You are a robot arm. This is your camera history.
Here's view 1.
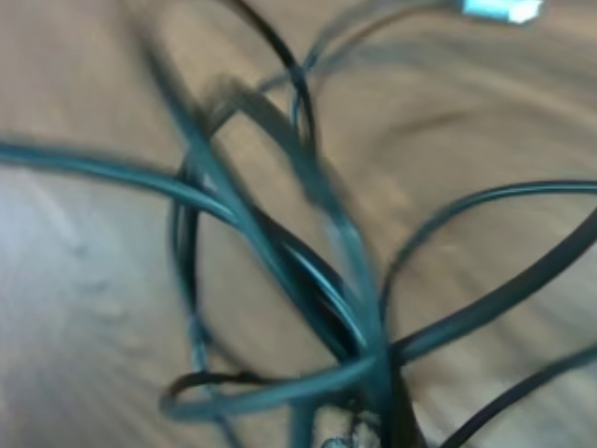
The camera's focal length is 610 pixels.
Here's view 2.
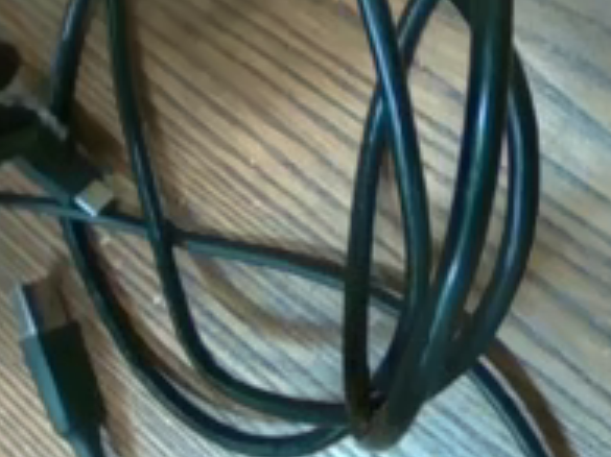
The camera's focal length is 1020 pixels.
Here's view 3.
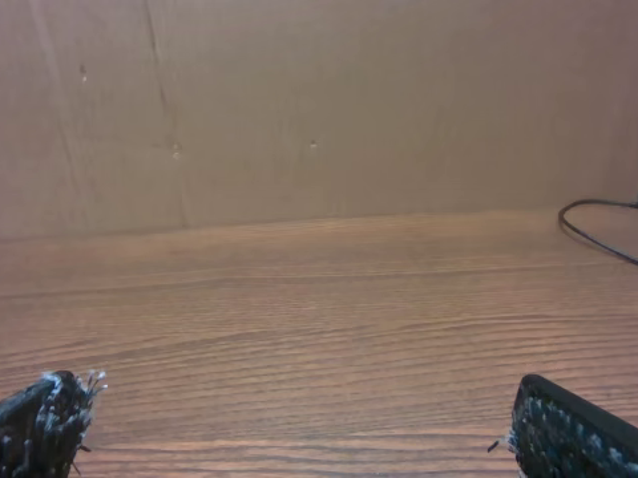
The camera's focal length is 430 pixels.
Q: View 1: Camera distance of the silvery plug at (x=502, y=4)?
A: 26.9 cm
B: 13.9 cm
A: A
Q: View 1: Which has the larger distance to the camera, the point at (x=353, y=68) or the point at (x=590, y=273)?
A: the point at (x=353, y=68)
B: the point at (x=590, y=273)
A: A
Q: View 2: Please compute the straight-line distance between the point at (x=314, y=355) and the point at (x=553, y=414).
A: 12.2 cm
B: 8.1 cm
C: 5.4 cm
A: C
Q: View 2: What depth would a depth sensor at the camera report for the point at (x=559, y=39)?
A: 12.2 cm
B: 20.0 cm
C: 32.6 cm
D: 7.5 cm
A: B
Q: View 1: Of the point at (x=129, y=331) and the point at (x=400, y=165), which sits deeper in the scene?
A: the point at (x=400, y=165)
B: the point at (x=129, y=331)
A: B
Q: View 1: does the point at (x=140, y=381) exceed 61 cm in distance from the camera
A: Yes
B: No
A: B
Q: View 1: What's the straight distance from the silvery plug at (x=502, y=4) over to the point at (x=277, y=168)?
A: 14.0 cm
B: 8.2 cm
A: A
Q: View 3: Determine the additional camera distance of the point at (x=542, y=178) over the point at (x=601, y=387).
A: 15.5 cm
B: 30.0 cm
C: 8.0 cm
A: B
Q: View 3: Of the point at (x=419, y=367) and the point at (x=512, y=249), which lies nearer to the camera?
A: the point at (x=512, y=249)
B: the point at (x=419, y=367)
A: B
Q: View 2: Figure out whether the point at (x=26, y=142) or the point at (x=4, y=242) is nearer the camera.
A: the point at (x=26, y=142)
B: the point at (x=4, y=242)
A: A
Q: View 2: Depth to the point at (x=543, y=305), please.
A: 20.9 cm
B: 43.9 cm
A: A
